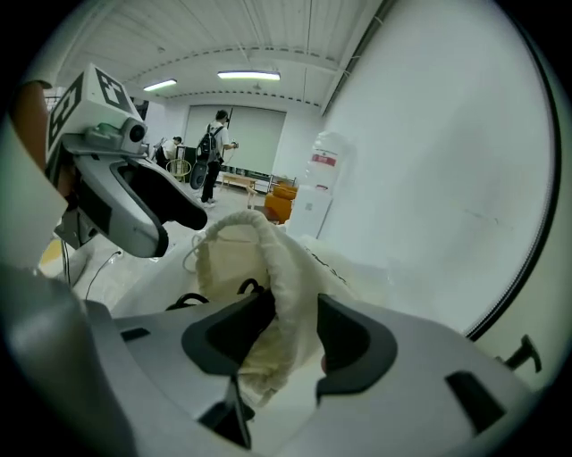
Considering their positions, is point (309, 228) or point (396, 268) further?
point (309, 228)

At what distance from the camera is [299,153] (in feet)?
12.192

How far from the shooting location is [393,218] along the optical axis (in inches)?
15.48

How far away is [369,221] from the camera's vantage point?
0.532 meters

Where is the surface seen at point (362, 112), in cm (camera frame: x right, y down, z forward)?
(57.5, -92.1, 78.4)

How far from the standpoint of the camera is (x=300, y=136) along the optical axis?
11.539ft

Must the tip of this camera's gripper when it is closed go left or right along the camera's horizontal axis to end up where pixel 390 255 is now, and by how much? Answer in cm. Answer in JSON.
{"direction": "right", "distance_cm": 32.9}

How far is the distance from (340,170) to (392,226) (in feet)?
2.675

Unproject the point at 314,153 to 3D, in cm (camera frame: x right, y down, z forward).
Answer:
(20.9, -62.6, 102.9)

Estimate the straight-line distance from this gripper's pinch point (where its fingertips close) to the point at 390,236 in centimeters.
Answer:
45.1

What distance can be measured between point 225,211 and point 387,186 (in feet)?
8.243

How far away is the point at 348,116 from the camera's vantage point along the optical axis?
3.722 ft

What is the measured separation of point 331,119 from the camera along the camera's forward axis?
2.170 m

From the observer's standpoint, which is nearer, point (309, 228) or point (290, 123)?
point (309, 228)

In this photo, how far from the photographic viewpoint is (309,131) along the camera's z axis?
3.446 metres

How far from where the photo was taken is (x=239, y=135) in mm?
3723

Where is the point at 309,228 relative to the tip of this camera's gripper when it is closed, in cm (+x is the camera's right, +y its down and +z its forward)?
(19.3, -5.5, 109.9)

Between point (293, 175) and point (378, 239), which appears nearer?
point (378, 239)

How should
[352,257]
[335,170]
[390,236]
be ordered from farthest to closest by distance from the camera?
[335,170], [352,257], [390,236]

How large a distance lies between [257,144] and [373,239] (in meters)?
4.498

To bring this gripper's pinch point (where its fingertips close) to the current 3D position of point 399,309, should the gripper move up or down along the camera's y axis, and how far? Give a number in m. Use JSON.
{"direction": "down", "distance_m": 0.156}

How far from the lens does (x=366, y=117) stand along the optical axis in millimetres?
706

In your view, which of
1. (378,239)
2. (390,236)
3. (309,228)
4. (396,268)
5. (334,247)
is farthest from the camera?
(309,228)

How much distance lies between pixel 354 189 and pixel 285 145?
3737 millimetres

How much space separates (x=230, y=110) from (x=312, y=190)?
474.7 cm

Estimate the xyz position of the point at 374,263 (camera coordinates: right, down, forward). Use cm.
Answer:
(30.8, 12.6, 43.7)

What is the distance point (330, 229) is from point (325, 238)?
84 millimetres
